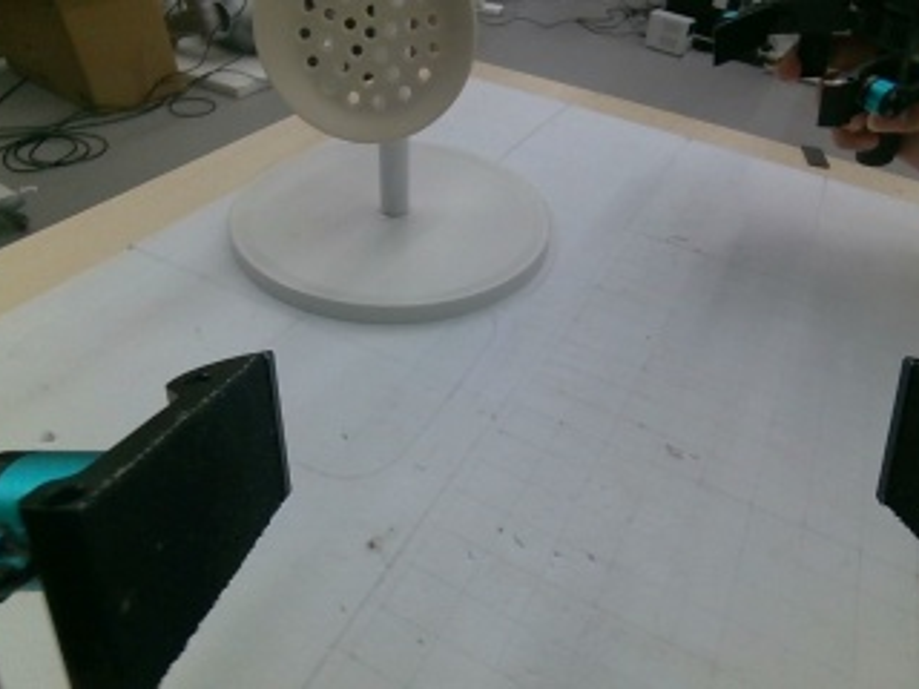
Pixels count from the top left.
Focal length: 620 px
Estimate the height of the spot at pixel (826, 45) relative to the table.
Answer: 5.5 inches.
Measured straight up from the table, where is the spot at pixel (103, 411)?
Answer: 0.0 inches.
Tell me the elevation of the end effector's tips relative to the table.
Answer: 5.9 inches.
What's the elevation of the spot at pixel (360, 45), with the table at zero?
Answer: 5.3 inches.
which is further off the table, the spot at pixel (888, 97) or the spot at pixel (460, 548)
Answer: The spot at pixel (888, 97).
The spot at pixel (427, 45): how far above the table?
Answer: 5.4 inches.
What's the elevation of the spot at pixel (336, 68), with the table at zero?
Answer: 4.9 inches.
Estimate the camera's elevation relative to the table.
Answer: 8.9 inches.
